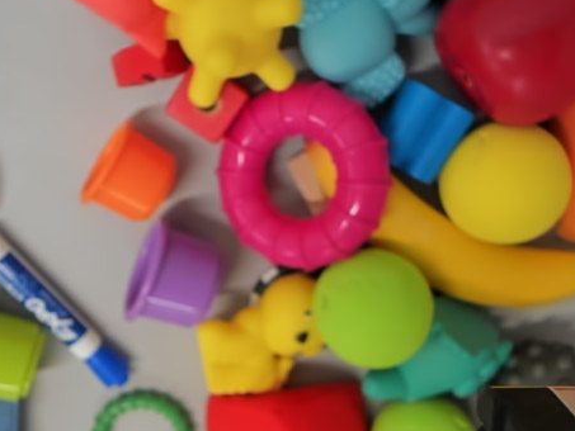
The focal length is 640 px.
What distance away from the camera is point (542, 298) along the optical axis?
1.166 ft

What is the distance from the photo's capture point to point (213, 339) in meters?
0.348

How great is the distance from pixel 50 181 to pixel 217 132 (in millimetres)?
107

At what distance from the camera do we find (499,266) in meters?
0.347

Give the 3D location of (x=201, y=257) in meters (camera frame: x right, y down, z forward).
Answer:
(-0.045, 0.022, 0.334)

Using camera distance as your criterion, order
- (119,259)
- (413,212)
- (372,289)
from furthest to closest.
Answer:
(119,259) > (413,212) > (372,289)

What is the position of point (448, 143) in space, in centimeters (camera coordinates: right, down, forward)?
(8.1, -3.6, 33.0)

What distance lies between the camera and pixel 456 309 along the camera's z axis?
35.6cm

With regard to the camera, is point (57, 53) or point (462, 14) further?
point (57, 53)

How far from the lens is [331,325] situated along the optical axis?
317mm

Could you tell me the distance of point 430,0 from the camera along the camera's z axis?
0.320 metres

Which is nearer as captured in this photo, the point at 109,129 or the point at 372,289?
the point at 372,289

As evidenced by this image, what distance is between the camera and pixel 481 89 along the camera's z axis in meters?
0.304

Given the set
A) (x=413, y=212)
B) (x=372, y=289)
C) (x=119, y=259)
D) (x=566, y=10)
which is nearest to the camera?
(x=566, y=10)

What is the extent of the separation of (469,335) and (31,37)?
0.916 feet

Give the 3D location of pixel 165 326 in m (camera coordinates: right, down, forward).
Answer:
(-0.074, 0.068, 0.386)

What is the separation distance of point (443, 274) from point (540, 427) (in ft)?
0.827

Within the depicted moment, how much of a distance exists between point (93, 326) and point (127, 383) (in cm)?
4.3

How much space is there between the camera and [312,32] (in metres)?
0.308

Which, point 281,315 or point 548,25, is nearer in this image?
point 548,25

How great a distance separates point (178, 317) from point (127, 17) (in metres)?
0.151

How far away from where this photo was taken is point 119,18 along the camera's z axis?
0.278 meters

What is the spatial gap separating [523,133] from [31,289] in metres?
0.274
